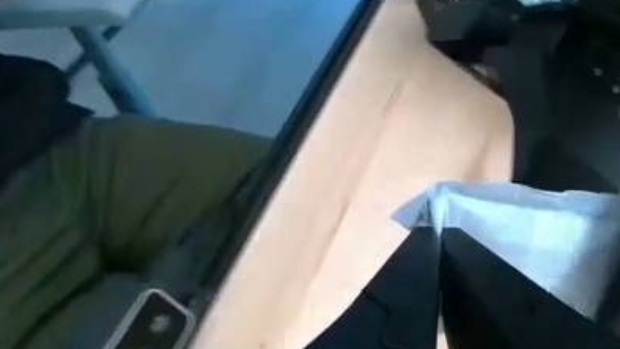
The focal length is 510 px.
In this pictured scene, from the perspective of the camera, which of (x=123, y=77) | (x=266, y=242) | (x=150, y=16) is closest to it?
(x=266, y=242)

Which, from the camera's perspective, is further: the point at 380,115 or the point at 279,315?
the point at 380,115

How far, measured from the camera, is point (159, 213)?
64.9cm

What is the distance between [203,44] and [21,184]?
4.508 feet

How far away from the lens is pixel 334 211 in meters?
0.323

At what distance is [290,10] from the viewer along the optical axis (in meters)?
1.890

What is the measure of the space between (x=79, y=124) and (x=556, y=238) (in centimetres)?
67.4

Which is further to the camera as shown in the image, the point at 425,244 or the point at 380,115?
the point at 380,115

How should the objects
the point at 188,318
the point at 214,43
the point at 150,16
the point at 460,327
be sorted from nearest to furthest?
the point at 460,327 < the point at 188,318 < the point at 214,43 < the point at 150,16

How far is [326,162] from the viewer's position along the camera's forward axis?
346 millimetres

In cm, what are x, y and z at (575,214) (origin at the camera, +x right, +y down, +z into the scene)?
(6.0, 0.9, 10.7)

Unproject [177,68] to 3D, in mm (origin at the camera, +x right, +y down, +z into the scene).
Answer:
(-449, -369, 1847)

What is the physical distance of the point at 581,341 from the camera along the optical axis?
56mm

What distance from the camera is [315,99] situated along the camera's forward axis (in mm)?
384

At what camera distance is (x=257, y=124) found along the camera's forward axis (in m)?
1.575

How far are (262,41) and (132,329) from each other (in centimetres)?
164.9

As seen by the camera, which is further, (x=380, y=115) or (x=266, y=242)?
(x=380, y=115)

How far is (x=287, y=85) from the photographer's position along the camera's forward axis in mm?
1651

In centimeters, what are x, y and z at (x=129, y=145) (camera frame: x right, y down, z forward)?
(-22.0, -3.7, 67.8)

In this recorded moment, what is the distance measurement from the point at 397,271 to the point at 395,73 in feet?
1.041

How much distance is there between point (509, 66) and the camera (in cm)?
14.9

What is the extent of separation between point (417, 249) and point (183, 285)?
0.224 m

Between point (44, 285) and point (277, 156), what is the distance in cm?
36.1
